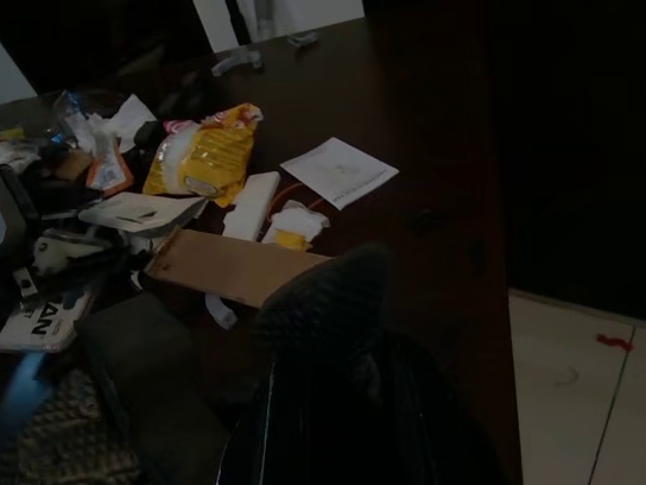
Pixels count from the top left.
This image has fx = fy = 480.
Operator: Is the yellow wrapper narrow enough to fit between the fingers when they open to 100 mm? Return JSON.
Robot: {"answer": true}
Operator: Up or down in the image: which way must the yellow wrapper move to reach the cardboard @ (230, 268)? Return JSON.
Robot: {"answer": "down"}
